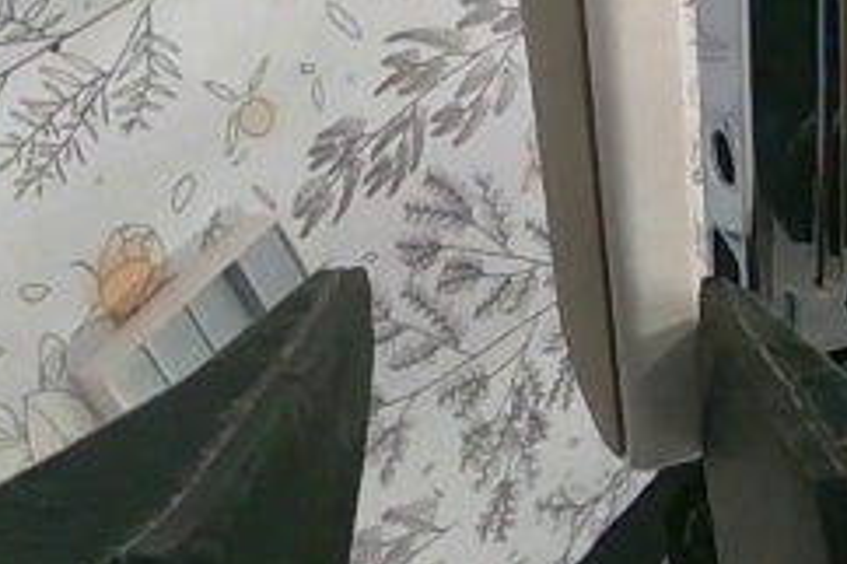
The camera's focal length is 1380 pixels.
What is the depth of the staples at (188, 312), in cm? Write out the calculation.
Physical size ~ 5.4 cm
Edge pixels: (81, 393), (288, 238)
Size in the image = sqrt((288 - 81)**2 + (393 - 238)**2) = 259 px
Distance from the camera = focal length * physical size / size in the image = 1380 * 5.4 / 259 = 28.8 cm
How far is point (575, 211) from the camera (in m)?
0.134
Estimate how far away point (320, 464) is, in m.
0.118
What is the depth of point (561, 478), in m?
0.397
